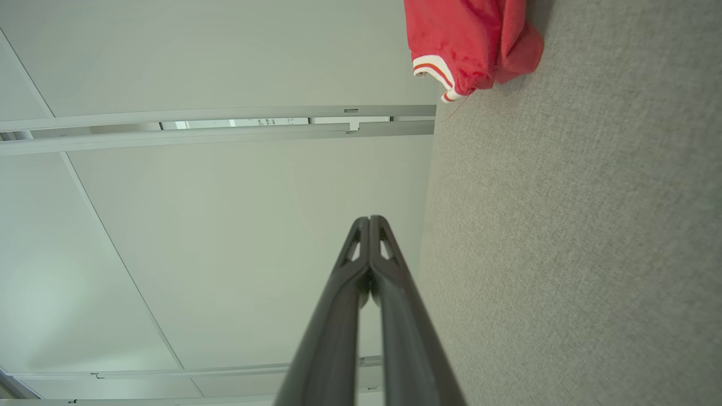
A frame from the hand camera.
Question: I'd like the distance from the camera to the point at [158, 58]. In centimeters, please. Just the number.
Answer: 61.0

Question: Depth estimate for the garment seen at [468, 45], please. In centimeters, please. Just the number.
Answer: 19.7

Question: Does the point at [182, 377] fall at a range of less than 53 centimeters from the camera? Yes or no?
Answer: no

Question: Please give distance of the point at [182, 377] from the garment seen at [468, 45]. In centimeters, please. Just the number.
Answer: 156.1

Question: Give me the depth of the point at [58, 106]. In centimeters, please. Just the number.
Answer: 63.8

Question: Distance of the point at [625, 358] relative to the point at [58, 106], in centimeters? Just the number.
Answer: 104.7

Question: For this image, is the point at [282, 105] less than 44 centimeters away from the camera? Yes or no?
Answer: no

